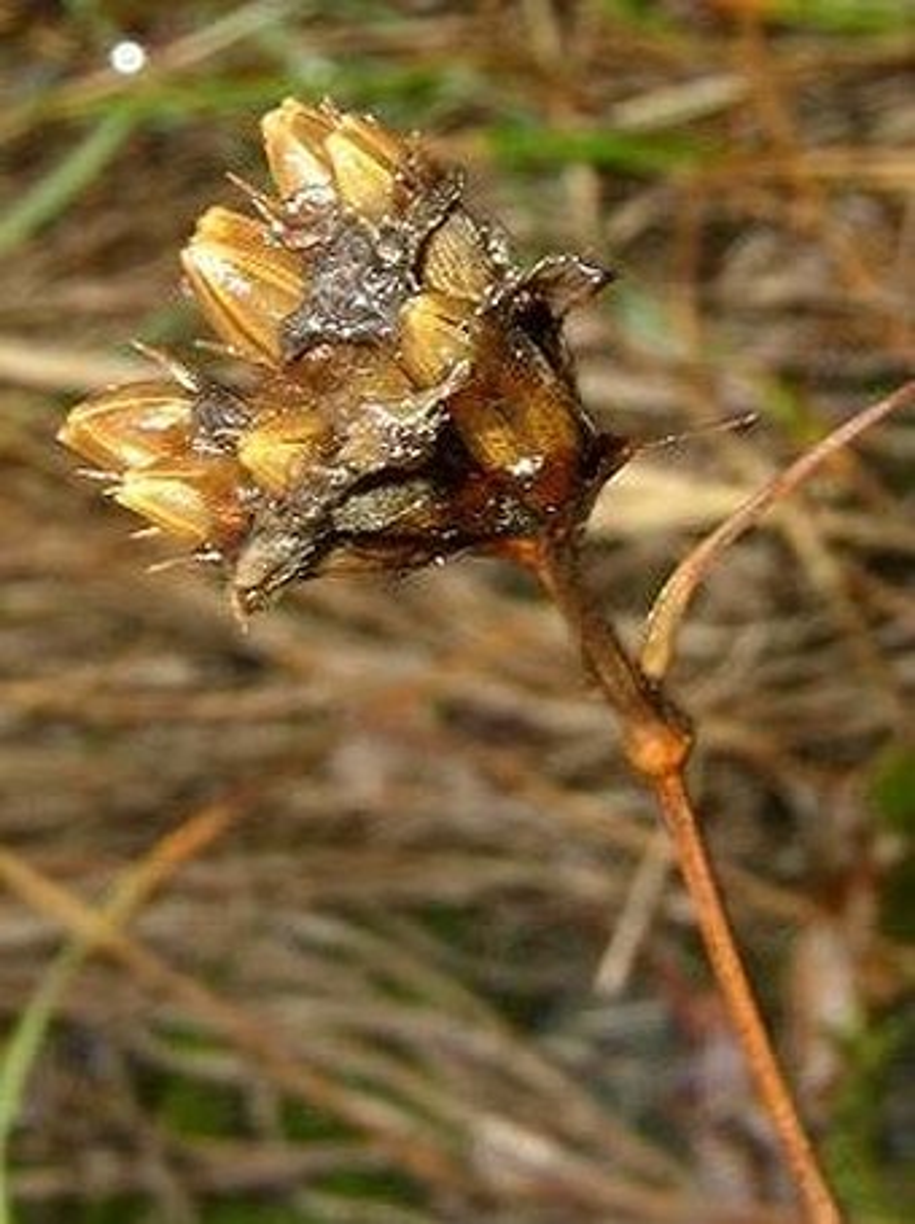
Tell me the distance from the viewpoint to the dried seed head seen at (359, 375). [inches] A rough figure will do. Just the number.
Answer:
7
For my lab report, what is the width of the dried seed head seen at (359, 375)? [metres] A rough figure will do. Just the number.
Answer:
0.02
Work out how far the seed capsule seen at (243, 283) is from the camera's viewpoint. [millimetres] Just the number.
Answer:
172
